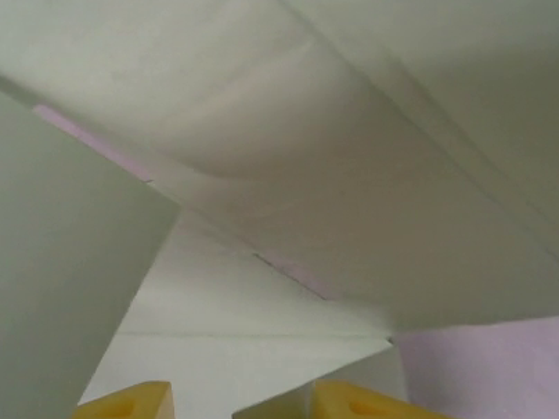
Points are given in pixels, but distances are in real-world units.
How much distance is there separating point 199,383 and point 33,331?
0.412 ft

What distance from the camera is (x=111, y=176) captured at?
7.2cm

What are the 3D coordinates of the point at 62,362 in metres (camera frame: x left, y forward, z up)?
(0.026, 0.064, -0.019)

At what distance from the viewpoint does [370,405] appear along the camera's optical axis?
8.1 cm

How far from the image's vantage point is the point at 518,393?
126 millimetres

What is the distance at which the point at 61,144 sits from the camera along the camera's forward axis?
0.227ft

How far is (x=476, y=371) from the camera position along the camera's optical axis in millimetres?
131

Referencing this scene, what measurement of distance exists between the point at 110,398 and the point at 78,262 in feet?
0.084

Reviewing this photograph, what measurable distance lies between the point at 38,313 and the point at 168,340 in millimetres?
135

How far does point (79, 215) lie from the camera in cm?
6.9

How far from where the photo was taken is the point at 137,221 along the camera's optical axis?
0.072m

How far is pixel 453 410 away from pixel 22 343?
107 millimetres

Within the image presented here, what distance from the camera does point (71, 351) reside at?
0.213ft

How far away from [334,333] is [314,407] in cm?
6.1

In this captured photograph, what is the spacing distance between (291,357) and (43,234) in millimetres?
105

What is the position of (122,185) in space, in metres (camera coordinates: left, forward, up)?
(0.021, 0.072, 0.003)

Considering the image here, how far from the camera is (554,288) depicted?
0.384ft

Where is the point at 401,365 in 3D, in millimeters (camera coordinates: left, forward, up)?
(-30, 139, -39)
